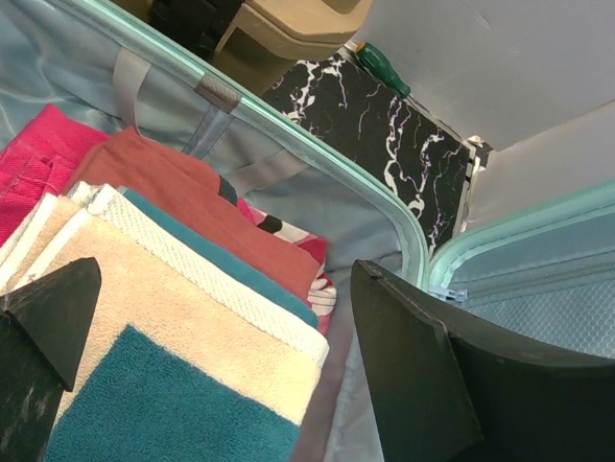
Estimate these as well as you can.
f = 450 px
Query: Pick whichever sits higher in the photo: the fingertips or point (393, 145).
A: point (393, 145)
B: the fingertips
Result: A
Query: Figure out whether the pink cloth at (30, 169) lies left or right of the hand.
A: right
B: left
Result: B
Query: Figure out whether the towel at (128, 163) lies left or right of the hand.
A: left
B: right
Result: A
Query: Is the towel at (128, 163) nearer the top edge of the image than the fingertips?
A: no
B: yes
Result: B
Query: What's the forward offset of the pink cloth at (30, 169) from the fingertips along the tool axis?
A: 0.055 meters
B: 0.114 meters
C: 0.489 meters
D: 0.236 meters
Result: B
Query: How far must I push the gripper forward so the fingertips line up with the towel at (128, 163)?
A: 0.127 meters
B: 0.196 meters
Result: A
